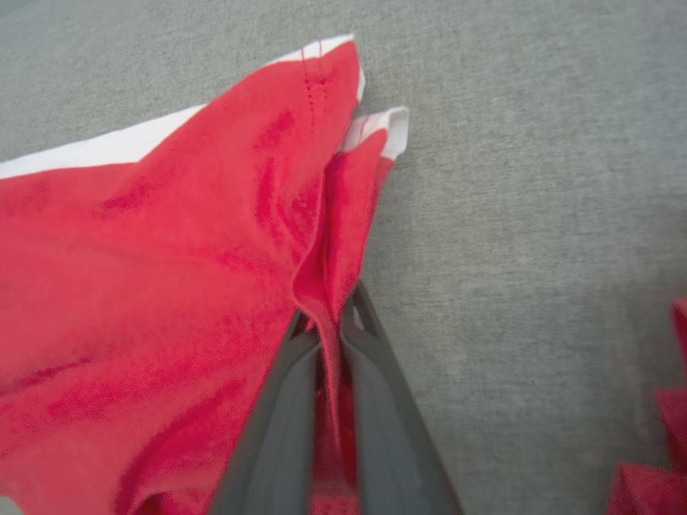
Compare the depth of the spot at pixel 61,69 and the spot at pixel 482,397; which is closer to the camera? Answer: spot at pixel 482,397
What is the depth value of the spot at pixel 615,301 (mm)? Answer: 114
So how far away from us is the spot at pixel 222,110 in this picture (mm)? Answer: 129
